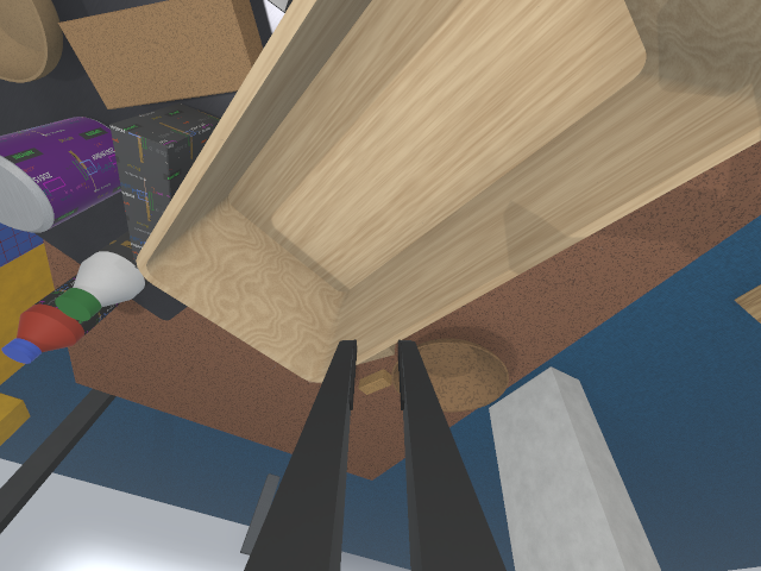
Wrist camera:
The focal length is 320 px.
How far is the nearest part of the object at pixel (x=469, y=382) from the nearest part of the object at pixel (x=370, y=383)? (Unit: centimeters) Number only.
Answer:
3
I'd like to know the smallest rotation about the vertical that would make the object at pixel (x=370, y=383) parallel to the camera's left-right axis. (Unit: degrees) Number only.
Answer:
41
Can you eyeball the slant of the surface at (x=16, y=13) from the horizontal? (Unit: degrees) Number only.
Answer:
0
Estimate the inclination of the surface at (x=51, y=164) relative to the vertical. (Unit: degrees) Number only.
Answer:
0
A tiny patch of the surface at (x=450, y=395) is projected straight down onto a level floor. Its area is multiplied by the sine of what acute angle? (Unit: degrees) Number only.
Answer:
45
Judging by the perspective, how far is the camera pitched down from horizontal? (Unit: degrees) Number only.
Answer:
51
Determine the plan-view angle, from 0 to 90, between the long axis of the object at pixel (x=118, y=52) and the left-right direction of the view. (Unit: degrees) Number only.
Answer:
7
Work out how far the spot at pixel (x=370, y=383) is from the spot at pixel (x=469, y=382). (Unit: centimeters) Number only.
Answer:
16
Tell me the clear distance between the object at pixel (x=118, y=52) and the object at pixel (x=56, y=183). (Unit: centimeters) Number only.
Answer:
4
